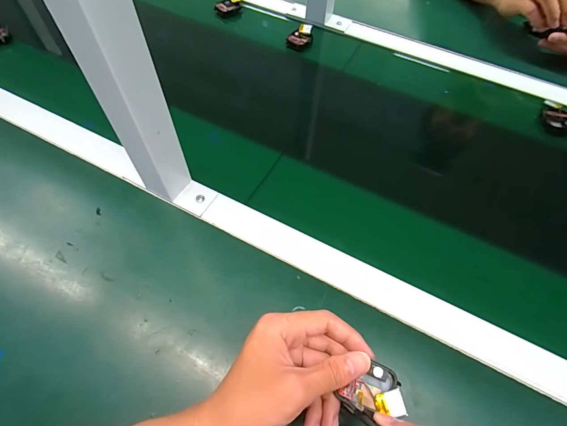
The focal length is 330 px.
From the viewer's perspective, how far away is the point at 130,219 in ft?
1.255

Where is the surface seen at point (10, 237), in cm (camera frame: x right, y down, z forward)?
(-30.4, 2.7, 36.8)

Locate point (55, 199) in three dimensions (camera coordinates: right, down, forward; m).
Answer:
(-0.270, -0.016, 0.391)

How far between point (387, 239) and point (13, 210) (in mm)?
447

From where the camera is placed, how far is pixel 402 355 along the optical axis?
1.033ft

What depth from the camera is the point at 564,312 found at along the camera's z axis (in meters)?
0.349

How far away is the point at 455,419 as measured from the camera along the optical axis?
29.2 centimetres

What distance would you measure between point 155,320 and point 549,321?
406mm

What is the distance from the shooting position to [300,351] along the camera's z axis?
279 mm

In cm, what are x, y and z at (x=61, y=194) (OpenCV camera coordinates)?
(-26.5, -2.2, 39.6)

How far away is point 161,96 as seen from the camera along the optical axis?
0.991 ft

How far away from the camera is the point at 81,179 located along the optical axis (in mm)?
410

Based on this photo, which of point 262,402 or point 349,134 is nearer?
point 262,402

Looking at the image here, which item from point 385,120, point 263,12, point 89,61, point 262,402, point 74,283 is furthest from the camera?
point 385,120

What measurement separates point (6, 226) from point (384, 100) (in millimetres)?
827

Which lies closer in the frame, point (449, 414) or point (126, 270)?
point (449, 414)

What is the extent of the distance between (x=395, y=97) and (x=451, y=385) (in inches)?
29.14

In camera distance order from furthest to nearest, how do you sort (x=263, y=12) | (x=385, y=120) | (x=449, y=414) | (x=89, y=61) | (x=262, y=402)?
(x=385, y=120) → (x=263, y=12) → (x=449, y=414) → (x=89, y=61) → (x=262, y=402)

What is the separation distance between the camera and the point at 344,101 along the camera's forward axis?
0.883 meters

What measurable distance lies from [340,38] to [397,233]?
408mm

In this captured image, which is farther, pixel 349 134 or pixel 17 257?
pixel 349 134

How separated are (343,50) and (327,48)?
3.0cm

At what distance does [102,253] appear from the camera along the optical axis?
1.193 feet
